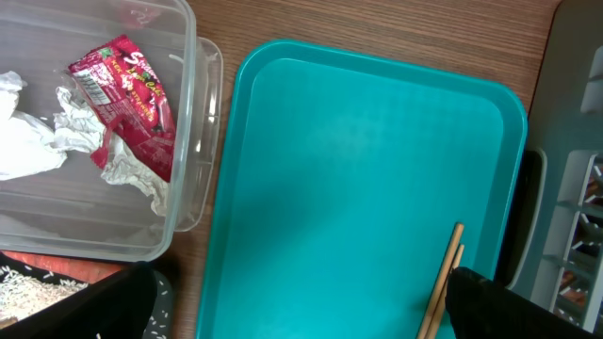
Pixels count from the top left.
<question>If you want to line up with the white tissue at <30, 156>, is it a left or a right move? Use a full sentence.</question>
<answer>The side of the gripper that the white tissue at <30, 156> is on is the left.</answer>
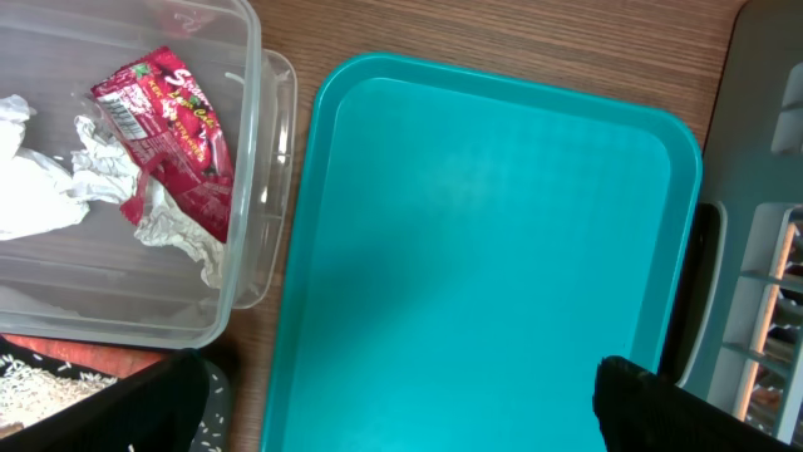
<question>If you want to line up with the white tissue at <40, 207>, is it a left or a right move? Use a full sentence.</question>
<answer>The side of the gripper that the white tissue at <40, 207> is on is the left.</answer>
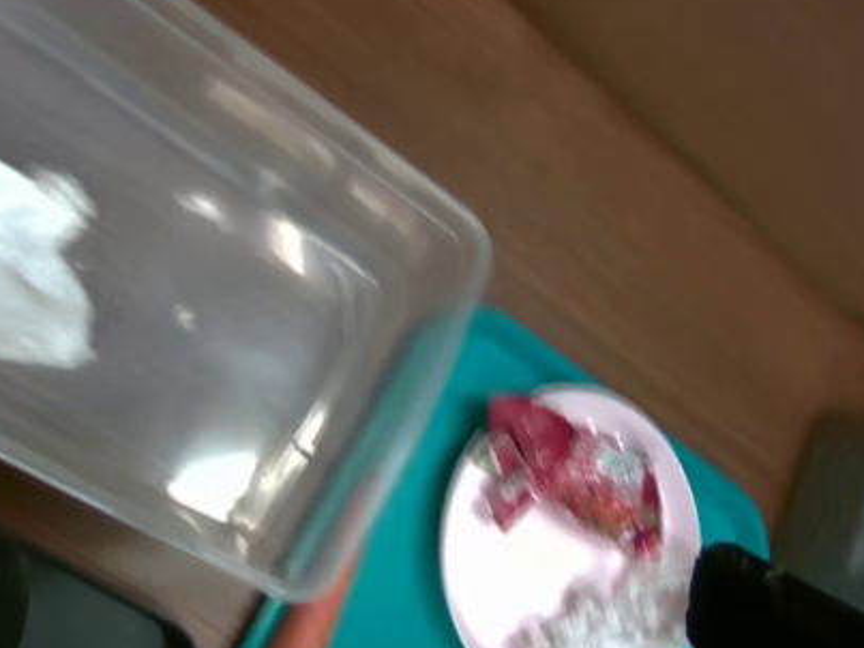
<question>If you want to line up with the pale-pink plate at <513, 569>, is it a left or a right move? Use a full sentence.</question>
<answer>The side of the gripper that the pale-pink plate at <513, 569> is on is the right.</answer>
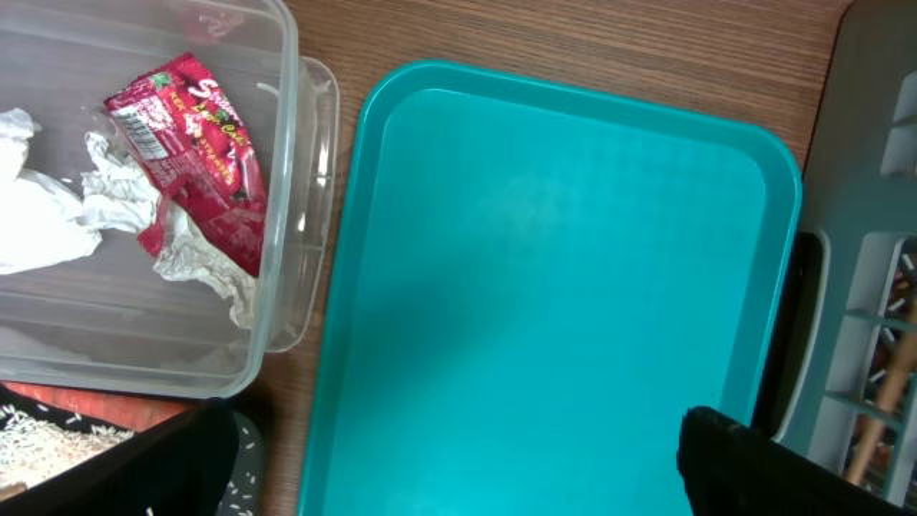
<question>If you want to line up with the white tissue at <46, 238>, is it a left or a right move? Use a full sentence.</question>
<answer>The side of the gripper that the white tissue at <46, 238> is on is the left.</answer>
